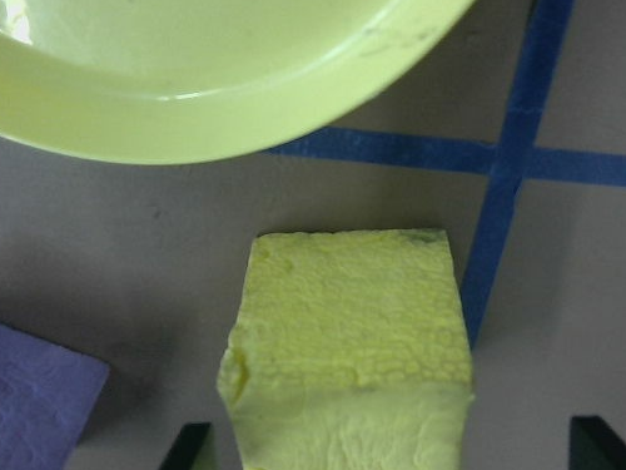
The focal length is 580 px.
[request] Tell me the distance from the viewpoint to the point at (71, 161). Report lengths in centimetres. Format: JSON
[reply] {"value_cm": 17.4}
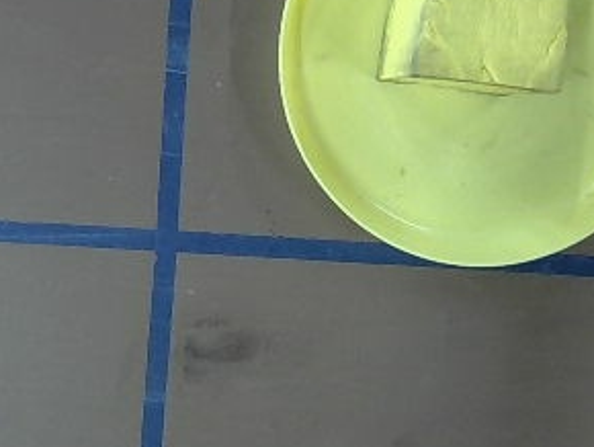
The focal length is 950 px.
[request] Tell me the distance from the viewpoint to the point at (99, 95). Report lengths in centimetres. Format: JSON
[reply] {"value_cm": 41.8}
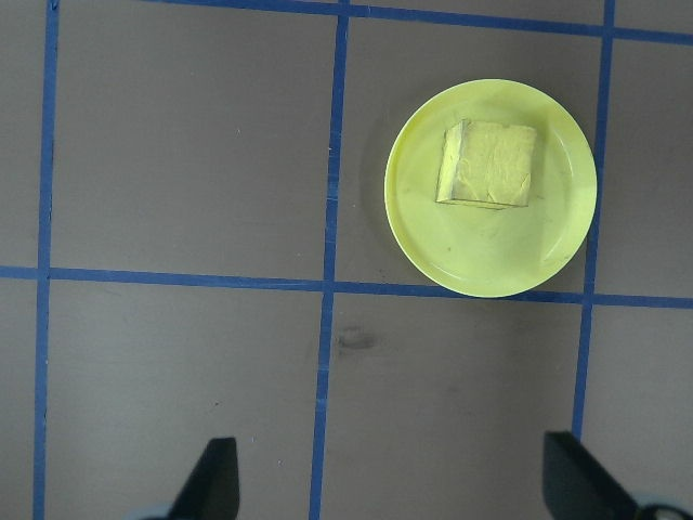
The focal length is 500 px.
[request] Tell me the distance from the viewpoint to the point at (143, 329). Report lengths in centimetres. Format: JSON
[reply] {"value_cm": 43.8}
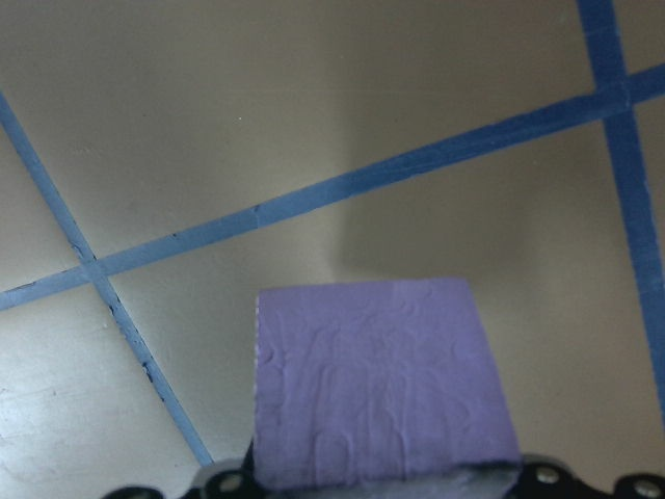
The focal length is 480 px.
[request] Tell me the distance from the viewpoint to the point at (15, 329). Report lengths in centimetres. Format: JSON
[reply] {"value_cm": 27.6}
